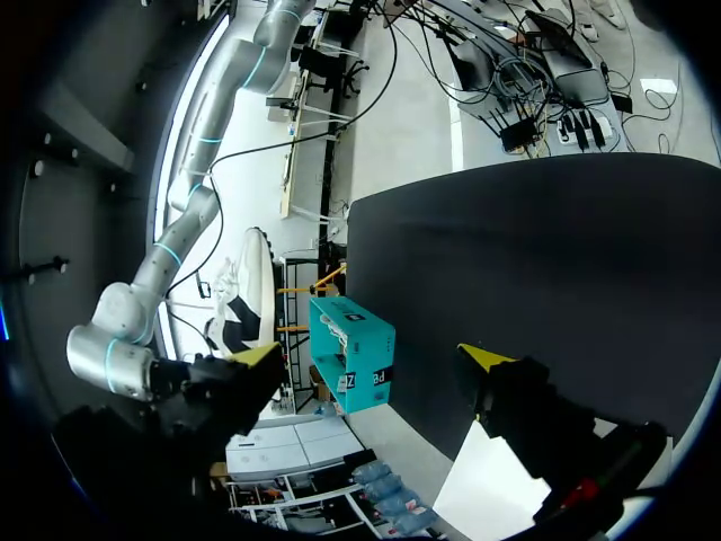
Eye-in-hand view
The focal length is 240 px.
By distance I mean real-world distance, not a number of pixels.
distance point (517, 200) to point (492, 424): 0.39 meters
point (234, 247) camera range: 2.90 meters
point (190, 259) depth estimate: 2.60 meters
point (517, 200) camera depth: 0.35 meters
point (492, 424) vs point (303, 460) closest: point (492, 424)
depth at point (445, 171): 1.47 meters
